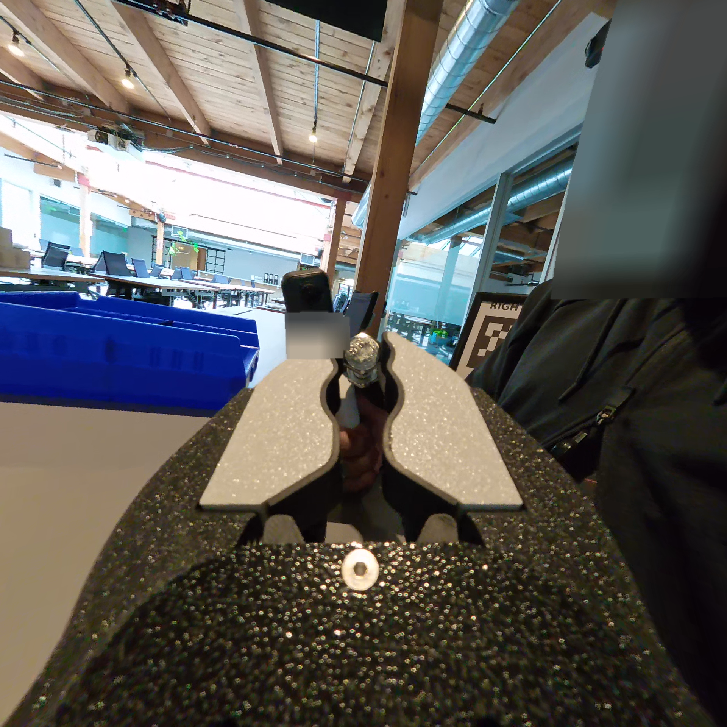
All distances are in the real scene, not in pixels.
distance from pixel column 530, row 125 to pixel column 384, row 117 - 169.1 centimeters
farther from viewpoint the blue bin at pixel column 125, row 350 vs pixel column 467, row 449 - the blue bin at pixel column 125, row 350
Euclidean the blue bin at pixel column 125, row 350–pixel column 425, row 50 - 202.4 centimeters
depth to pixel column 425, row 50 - 152.0 centimeters
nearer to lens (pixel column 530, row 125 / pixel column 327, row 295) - pixel column 327, row 295
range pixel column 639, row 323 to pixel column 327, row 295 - 27.4 centimeters
